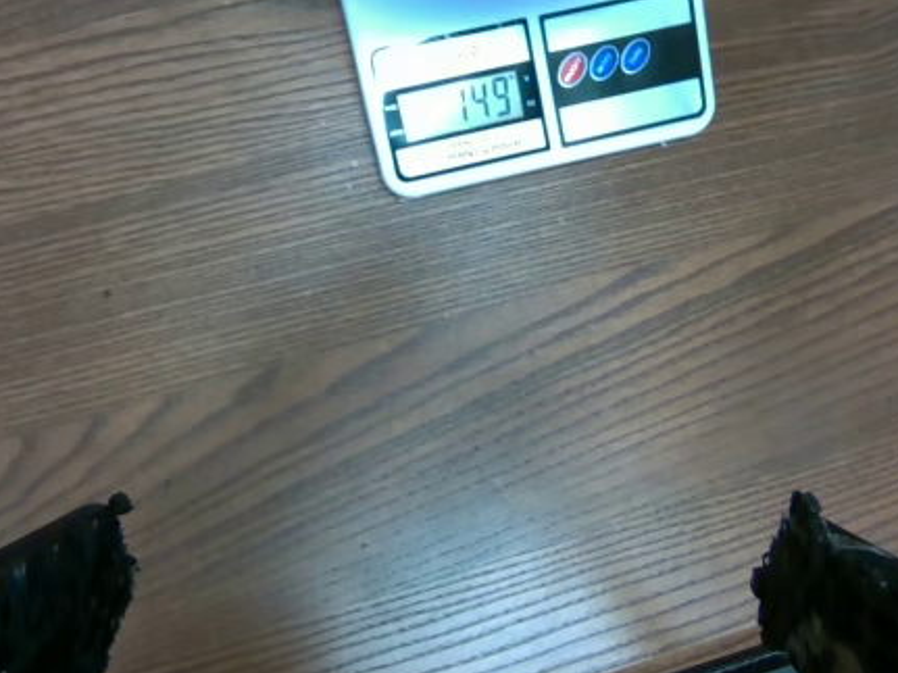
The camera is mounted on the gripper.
How far does the hand need to go straight ahead to be even with the scale display at pixel (x=465, y=105)? No need to be exact.
about 23 centimeters
Is the closest approach of the TCP's axis to the scale display at pixel (x=465, y=105) within 1 centimeter? (Y/N)
N
